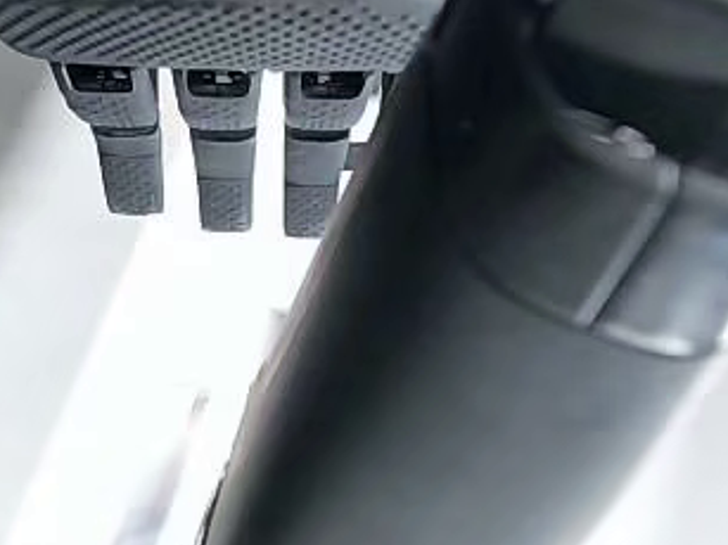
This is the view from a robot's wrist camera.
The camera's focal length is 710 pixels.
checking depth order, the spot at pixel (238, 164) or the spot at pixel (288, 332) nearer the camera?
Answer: The spot at pixel (288, 332)
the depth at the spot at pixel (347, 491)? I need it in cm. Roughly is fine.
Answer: 6 cm
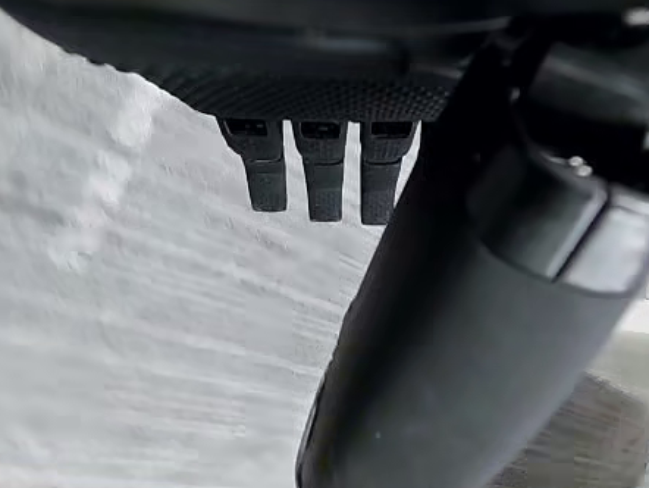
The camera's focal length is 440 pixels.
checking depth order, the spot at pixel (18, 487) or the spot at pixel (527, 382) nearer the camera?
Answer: The spot at pixel (527, 382)
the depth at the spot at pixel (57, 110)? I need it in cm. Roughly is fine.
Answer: 56 cm
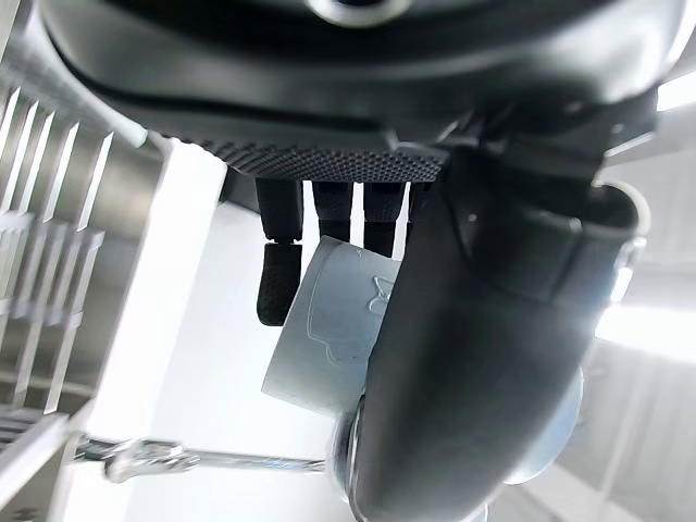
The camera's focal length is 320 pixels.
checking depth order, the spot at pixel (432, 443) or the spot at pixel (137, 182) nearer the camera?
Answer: The spot at pixel (432, 443)
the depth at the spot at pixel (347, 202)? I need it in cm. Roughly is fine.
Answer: 14 cm
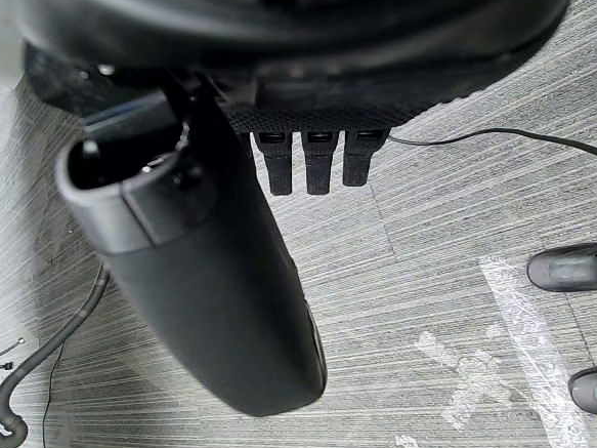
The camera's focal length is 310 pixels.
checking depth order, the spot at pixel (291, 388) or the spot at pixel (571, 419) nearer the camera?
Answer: The spot at pixel (291, 388)
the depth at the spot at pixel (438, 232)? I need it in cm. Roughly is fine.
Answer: 61 cm
